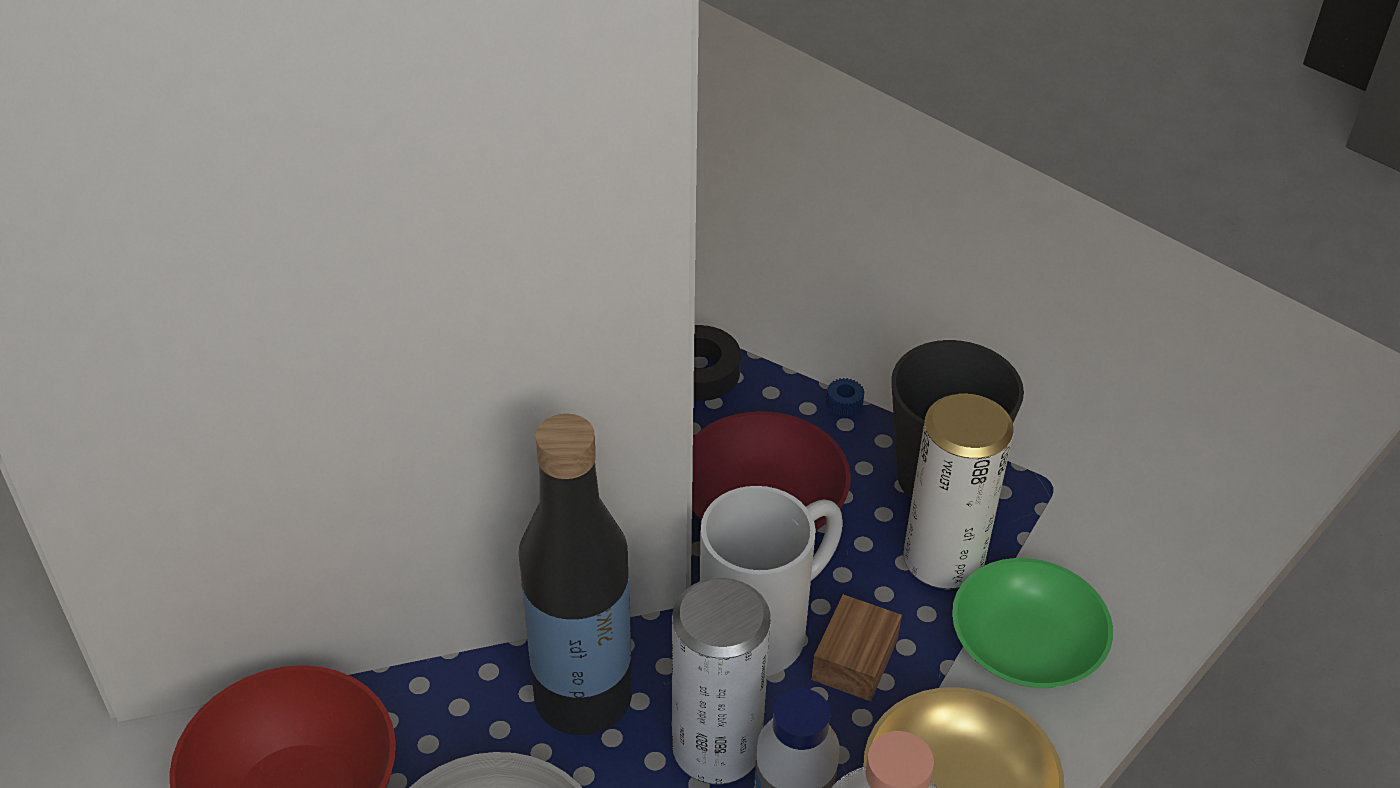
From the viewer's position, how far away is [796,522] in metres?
0.970

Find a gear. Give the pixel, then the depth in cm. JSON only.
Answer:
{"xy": [839, 395], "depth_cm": 114.9}

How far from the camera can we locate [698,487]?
1.086m

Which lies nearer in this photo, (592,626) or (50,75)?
(50,75)

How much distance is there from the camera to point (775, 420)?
1.113 metres

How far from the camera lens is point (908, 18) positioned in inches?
124.07

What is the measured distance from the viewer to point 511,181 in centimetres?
76.1

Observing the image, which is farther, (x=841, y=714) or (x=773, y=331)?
(x=773, y=331)

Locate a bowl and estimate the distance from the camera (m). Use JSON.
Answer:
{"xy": [768, 460], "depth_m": 1.114}

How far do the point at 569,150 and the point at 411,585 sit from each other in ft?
1.037

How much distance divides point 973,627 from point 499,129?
46.5 cm

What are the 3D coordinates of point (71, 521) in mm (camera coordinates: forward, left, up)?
(841, 328, -67)

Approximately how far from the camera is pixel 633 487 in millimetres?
938

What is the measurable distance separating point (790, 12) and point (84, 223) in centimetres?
257.5

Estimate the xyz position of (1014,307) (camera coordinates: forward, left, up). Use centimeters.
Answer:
(123.7, -24.1, 6.6)

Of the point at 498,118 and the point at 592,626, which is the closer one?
the point at 498,118

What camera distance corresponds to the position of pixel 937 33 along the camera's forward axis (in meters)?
3.115

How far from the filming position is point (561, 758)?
3.126ft

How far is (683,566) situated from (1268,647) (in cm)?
135.7
